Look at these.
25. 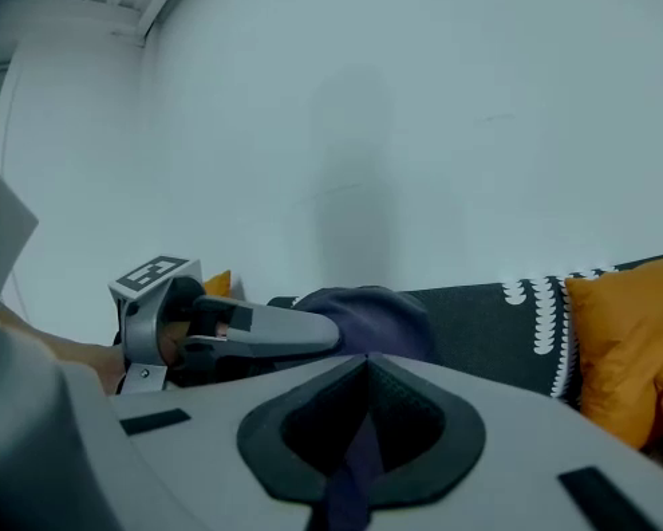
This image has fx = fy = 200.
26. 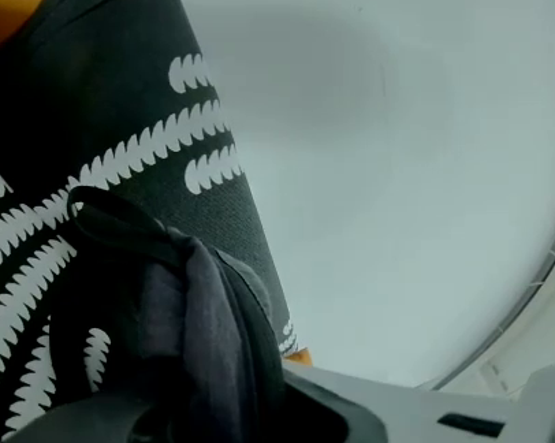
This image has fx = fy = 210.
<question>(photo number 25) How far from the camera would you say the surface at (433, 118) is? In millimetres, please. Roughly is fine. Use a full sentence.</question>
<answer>Seen from the camera, the surface at (433, 118) lies at a depth of 350 millimetres.</answer>
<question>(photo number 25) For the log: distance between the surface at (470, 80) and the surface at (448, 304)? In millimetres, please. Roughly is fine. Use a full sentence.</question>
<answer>The Euclidean distance from the surface at (470, 80) to the surface at (448, 304) measures 528 millimetres.</answer>
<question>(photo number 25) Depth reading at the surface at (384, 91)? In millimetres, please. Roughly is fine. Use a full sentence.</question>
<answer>The range from the camera to the surface at (384, 91) is 378 millimetres.</answer>
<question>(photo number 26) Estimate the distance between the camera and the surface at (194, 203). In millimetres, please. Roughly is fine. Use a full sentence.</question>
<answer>The surface at (194, 203) appears at a camera distance of 292 millimetres.</answer>
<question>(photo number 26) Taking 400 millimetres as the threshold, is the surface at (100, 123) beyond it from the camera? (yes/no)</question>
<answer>No.</answer>
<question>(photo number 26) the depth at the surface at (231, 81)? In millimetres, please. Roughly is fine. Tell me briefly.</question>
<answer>The surface at (231, 81) is at a depth of 296 millimetres.</answer>
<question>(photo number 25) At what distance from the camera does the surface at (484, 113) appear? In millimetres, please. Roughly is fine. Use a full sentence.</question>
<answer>The camera is separated from the surface at (484, 113) by 290 millimetres.</answer>
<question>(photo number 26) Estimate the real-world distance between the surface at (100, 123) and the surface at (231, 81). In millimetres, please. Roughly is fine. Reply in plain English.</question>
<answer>Straight-line distance, the surface at (100, 123) to the surface at (231, 81): 198 millimetres.</answer>
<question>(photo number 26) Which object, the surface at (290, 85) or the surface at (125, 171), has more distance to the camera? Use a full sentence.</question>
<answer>Between the surface at (125, 171) and the surface at (290, 85), the one that lies farther from the camera is the surface at (290, 85).</answer>
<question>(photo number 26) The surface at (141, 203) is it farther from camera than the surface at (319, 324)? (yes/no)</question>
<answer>No.</answer>
